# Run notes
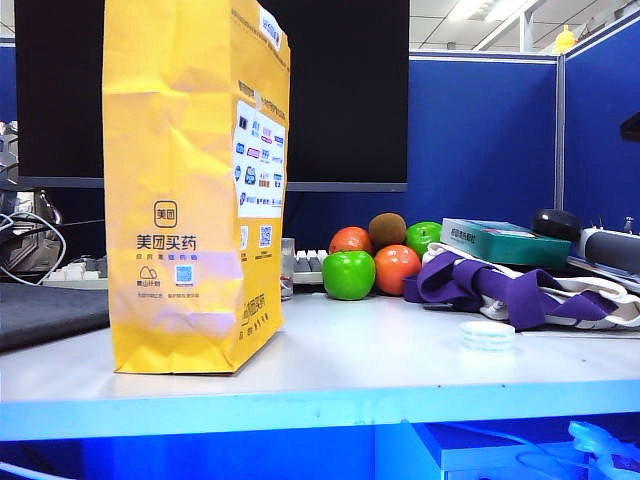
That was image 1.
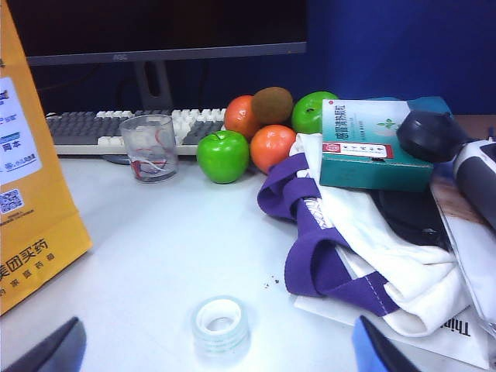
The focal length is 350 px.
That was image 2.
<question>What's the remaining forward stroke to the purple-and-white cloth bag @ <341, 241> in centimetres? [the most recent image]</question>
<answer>roughly 17.1cm</answer>
